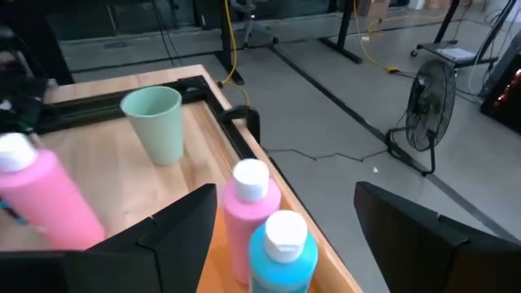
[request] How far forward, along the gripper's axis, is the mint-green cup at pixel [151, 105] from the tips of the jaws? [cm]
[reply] 31.1 centimeters.
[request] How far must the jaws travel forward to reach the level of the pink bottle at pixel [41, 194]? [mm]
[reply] 108 millimeters.
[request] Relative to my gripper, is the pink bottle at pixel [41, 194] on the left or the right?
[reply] Left.
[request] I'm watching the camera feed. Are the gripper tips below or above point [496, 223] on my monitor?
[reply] Above.
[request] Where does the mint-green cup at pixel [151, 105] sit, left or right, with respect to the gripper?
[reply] Left.
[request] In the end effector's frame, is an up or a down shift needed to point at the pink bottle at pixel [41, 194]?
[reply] Down.
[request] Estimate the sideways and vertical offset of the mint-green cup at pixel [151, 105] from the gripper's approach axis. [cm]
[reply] Left 19.1 centimeters and down 2.8 centimeters.
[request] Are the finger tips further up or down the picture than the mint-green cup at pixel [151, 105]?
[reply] Down.
